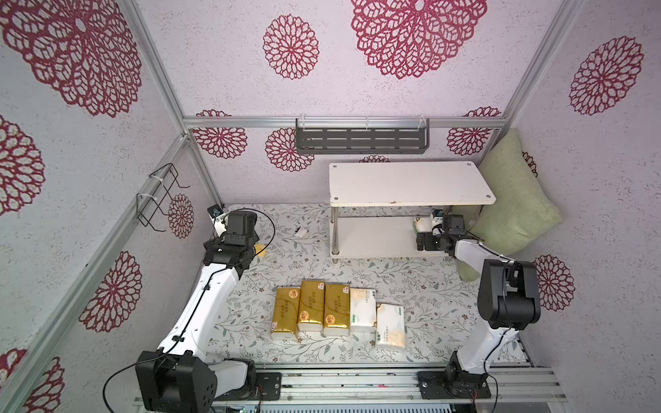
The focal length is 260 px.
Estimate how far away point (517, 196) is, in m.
0.769
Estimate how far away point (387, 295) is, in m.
0.946
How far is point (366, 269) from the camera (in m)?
1.016
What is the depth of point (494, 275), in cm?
51.8
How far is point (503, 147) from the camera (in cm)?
89.5
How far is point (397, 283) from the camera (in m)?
0.978
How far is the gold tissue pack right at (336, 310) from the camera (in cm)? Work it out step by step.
Real size: about 8.2 cm
Edge pixels: (324, 310), (349, 310)
Size in the image = 349 - 324 = 25 px
Distance = focal length * real size / size in the image = 260 * 8.2 / 25 = 85.3 cm
